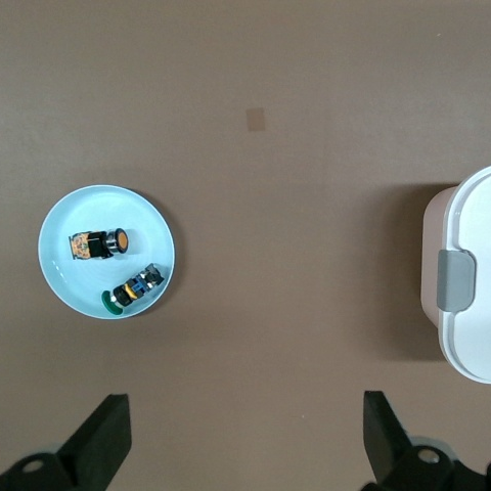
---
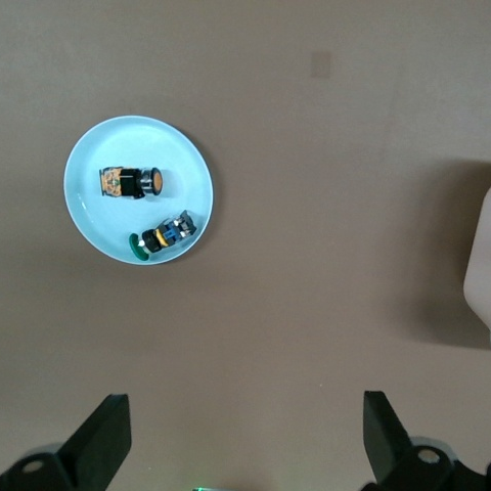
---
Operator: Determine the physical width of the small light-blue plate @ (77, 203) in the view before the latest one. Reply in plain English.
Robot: The small light-blue plate @ (77, 203) in the view before the latest one: about 18.6 centimeters.
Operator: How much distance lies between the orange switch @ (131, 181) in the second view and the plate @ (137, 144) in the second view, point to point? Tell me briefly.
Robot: Roughly 5.3 centimeters.
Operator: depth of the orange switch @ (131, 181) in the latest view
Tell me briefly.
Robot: Maybe 47.3 centimeters.
